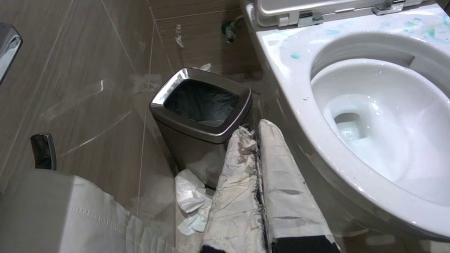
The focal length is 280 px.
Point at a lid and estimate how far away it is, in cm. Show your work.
Pixel: (304, 9)
Edge pixels: (255, 9), (402, 9)
Size in the image = 402 - 255 = 147 px
Actual size ≈ 33.2 cm
Distance = focal length × actual size / size in the image = 280 × 33.2 / 147 = 63.2 cm
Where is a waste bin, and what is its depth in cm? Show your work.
Pixel: (201, 104)
Edge pixels: (174, 159), (222, 76)
Size in the image = √((222 - 174)² + (159 - 76)²) = 96 px
Actual size ≈ 29.2 cm
Distance = focal length × actual size / size in the image = 280 × 29.2 / 96 = 85.2 cm
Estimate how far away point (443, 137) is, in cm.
55.2
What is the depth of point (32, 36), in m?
0.326
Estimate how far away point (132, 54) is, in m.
0.680
